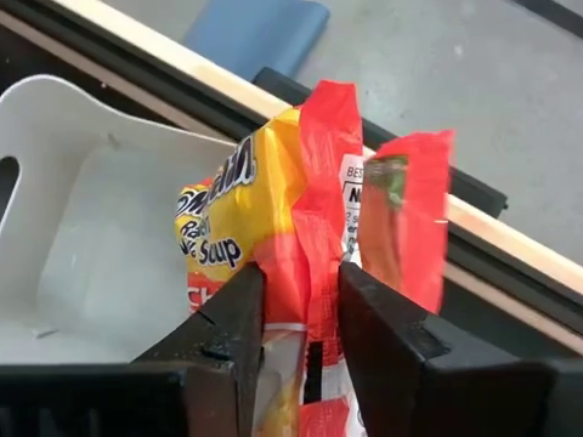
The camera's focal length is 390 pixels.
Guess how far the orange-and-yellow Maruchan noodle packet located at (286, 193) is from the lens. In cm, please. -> 9.3cm
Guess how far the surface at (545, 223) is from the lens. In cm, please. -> 114.9cm
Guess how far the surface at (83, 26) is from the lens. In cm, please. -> 24.9cm
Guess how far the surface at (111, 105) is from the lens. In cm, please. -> 25.6cm
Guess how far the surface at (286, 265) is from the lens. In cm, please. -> 9.0cm
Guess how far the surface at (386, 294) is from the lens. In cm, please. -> 8.6cm
